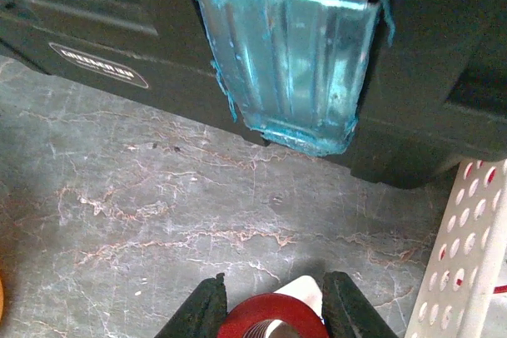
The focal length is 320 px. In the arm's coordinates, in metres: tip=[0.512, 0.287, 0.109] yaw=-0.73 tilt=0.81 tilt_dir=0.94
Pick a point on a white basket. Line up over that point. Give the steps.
White basket: at (448, 315)
Spot straight below the gripper: (267, 292)
Gap right in the picture: about 0.060 m
Gap up in the picture: about -0.008 m
Picture right, in the arm's axes = (cos(yaw), sin(yaw)) = (cos(-0.73), sin(-0.73)) = (0.745, -0.667)
Picture up, in the arm's axes = (-sin(yaw), cos(yaw)) = (0.667, 0.745)
Move = gap right * picture right + gap up * picture up = 0.060 * (0.745, -0.667) + (-0.008) * (0.667, 0.745) = (0.039, -0.046) m
New position = tip + move = (0.512, 0.287) + (0.039, -0.046) = (0.551, 0.241) m
Length of the move = sqrt(0.039^2 + (-0.046)^2) = 0.060 m
Lined up to begin with (within 0.02 m)? 0.060 >= 0.02, so no
